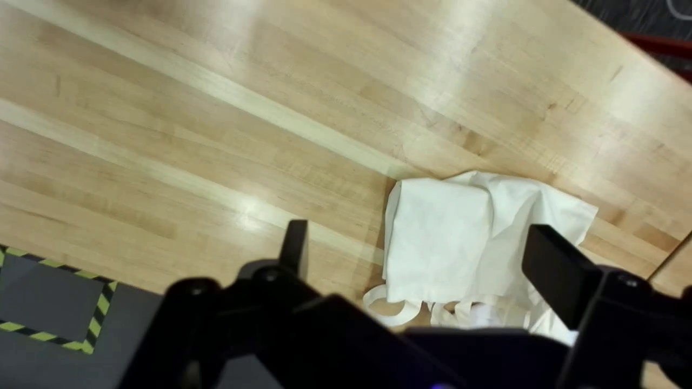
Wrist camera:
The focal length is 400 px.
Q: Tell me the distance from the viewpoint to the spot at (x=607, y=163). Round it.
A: 0.56 metres, roughly.
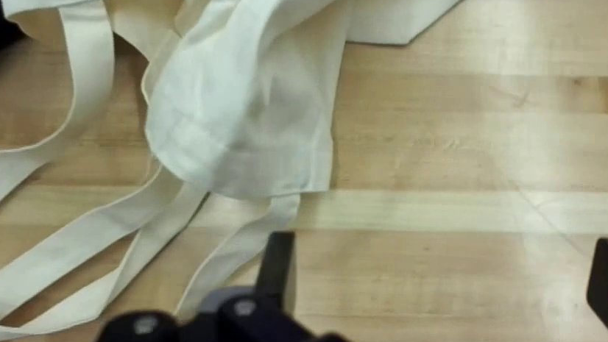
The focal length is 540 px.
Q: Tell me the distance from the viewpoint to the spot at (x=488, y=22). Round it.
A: 0.36 metres, roughly.
